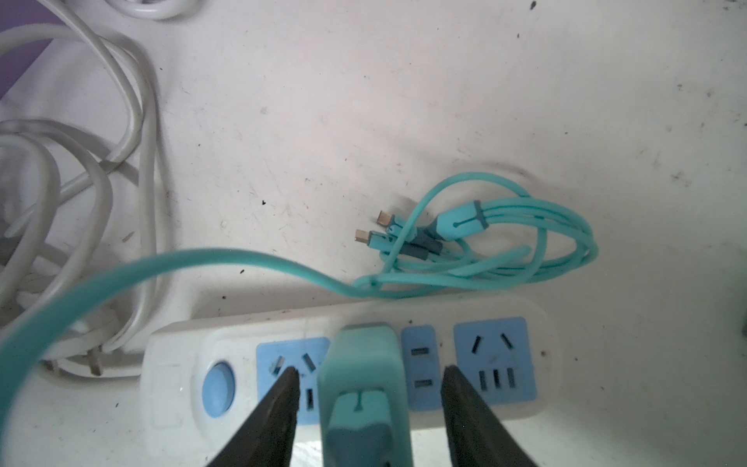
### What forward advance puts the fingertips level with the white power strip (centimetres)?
2.4 cm forward.

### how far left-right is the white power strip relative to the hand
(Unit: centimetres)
Around 8.0 cm to the left.

